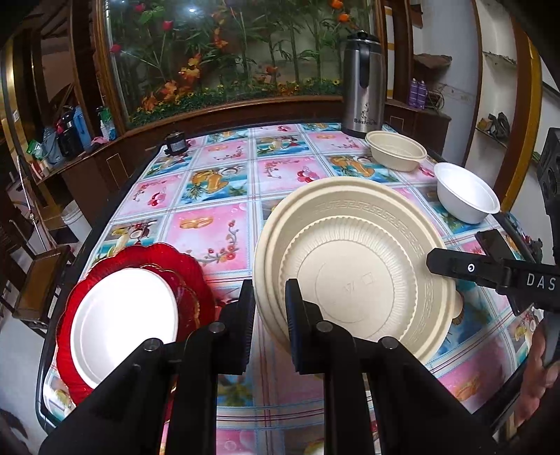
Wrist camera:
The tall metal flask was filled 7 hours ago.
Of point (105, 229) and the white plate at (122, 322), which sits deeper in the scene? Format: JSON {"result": "point (105, 229)"}
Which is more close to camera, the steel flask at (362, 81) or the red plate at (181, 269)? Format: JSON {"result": "red plate"}
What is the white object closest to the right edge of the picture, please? A white bowl.
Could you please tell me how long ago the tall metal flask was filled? 7 hours ago.
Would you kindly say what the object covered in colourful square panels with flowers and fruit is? It is a table with a decorated top.
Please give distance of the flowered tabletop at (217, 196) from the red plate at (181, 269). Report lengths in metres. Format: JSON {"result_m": 0.187}
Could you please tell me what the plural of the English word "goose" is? The plural of "goose" is "geese".
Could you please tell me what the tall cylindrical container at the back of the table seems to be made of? It seems to be made of metal, probably steel.
